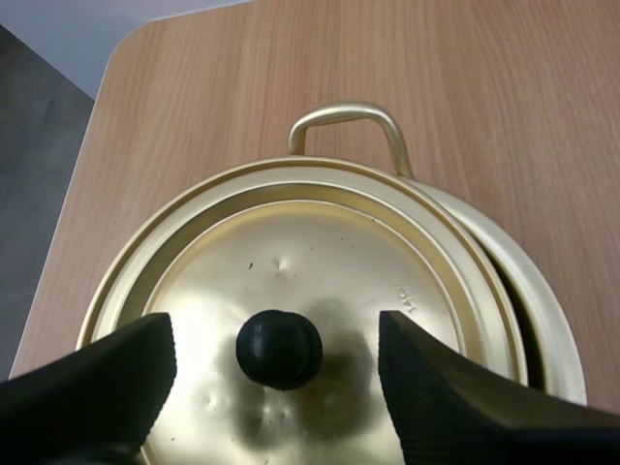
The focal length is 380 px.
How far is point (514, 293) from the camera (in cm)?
13.8
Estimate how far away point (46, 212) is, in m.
1.387
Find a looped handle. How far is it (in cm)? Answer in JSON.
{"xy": [343, 111], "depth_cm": 16.7}
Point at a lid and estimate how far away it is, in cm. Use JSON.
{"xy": [327, 241], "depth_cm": 15.1}
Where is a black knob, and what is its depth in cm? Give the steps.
Position in the image: (278, 343)
Endpoints: (236, 338), (321, 359)
Apparent size = √((321 - 236)² + (359 - 338)²) = 88 px
Actual size ≈ 2.7 cm
Distance = focal length × actual size / apparent size = 380 × 2.7 / 88 = 11.7 cm
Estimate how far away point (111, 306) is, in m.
0.143
